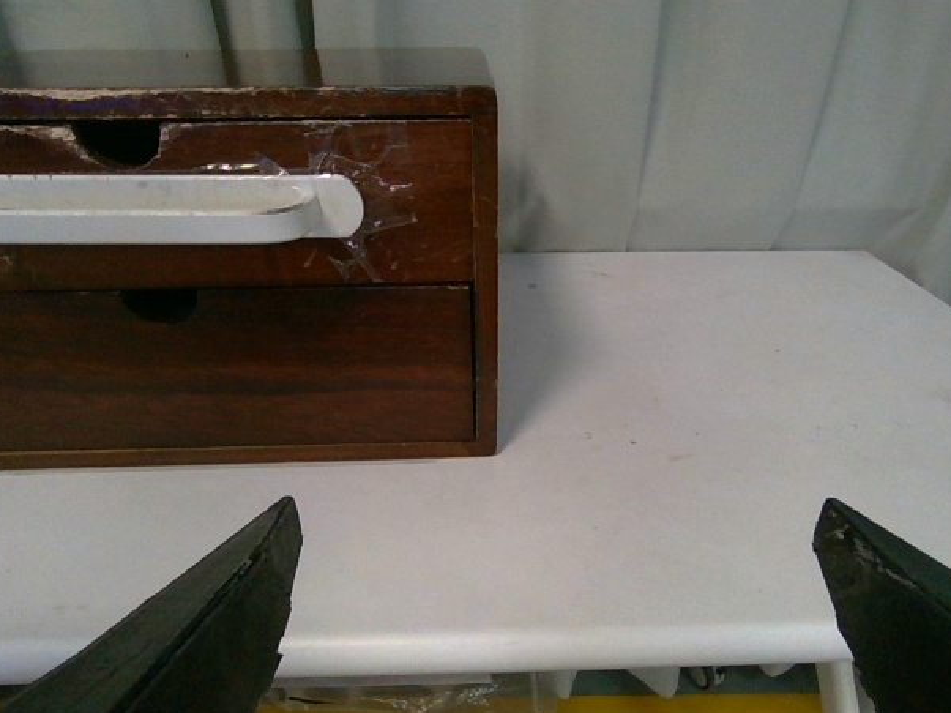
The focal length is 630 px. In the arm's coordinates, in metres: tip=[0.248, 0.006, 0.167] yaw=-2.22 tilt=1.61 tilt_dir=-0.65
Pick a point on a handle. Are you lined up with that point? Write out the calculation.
Handle: at (37, 209)
Going straight down, the gripper lands: below the picture
Gap right in the picture: about -0.220 m
Gap up in the picture: about 0.210 m
Picture right, in the arm's axes = (cos(yaw), sin(yaw)) = (cos(-2.22), sin(-2.22)) = (-0.605, -0.797)
Picture up, in the arm's axes = (-sin(yaw), cos(yaw)) = (0.797, -0.605)
Move = gap right * picture right + gap up * picture up = -0.220 * (-0.605, -0.797) + 0.210 * (0.797, -0.605) = (0.300, 0.048) m
Goal = tip + move = (0.248, 0.006) + (0.300, 0.048) = (0.548, 0.054) m
Length of the move = sqrt(0.300^2 + 0.048^2) = 0.304 m
Lined up (within 0.02 m)? 0.304 >= 0.02, so no
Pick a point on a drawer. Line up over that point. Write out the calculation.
Drawer: at (243, 373)
Going straight down, the gripper lands: below the picture
Gap right in the picture: about -0.151 m
Gap up in the picture: about 0.231 m
Picture right, in the arm's axes = (cos(yaw), sin(yaw)) = (cos(-2.22), sin(-2.22)) = (-0.605, -0.797)
Picture up, in the arm's axes = (-sin(yaw), cos(yaw)) = (0.797, -0.605)
Move = gap right * picture right + gap up * picture up = -0.151 * (-0.605, -0.797) + 0.231 * (0.797, -0.605) = (0.275, -0.019) m
Goal = tip + move = (0.248, 0.006) + (0.275, -0.019) = (0.523, -0.013) m
Length of the move = sqrt(0.275^2 + (-0.019)^2) = 0.276 m
Lined up to begin with (within 0.02 m)? 0.276 >= 0.02, so no
